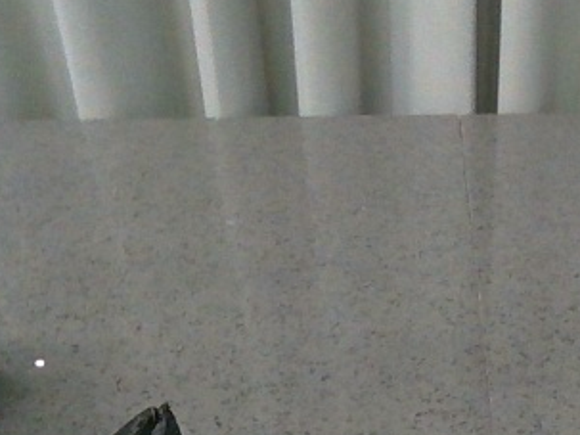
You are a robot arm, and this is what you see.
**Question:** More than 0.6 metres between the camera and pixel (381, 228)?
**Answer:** no

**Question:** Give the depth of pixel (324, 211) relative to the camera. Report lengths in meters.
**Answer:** 0.505 metres

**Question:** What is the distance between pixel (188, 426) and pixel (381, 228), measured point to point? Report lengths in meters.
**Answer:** 0.193 metres

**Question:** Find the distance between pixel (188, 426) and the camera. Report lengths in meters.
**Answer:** 0.336 metres

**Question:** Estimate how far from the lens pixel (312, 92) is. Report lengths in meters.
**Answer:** 0.677 metres

